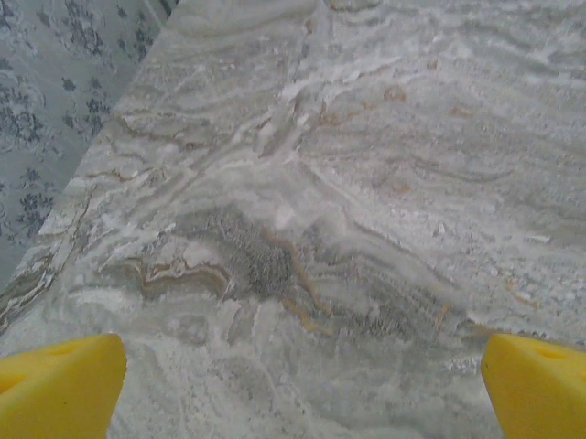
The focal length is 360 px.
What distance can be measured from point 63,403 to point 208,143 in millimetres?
203

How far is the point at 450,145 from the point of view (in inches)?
7.82

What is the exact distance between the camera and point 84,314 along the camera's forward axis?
0.669 feet

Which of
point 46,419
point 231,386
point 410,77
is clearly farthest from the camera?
point 410,77

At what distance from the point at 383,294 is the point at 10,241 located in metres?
0.299

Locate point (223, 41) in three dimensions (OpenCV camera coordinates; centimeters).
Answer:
(-6.5, -15.9, 31.7)

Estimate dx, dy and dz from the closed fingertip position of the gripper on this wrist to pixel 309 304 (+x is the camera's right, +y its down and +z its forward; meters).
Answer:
(0.005, 0.005, 0.080)

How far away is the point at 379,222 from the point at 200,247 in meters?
0.102

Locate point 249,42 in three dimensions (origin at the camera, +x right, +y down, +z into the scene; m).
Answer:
(-0.041, -0.152, 0.306)

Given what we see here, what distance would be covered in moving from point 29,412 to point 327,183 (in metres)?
0.168

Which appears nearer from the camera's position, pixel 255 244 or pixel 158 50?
pixel 255 244

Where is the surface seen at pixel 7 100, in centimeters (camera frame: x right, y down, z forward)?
(-23.1, -9.6, 28.3)

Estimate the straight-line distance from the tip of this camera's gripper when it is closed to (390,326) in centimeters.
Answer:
7.7

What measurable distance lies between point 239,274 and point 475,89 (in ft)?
0.582

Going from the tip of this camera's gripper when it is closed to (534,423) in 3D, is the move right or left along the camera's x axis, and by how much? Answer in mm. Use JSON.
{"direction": "right", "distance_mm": 48}

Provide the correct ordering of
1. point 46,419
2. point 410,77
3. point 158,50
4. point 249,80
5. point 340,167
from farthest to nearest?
point 158,50, point 249,80, point 410,77, point 340,167, point 46,419

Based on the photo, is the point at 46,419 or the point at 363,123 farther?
the point at 363,123

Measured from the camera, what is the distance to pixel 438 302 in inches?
6.23

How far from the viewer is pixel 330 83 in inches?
9.89

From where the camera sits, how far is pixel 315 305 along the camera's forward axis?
172mm

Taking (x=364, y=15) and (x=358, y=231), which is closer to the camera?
(x=358, y=231)

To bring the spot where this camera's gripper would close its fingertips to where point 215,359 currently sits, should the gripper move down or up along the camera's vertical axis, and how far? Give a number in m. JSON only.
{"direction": "down", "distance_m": 0.032}

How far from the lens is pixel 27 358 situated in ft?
0.246

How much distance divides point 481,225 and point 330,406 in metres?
0.108

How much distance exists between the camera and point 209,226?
0.701 ft

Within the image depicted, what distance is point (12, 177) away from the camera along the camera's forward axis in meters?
0.289

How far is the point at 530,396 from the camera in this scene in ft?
0.245
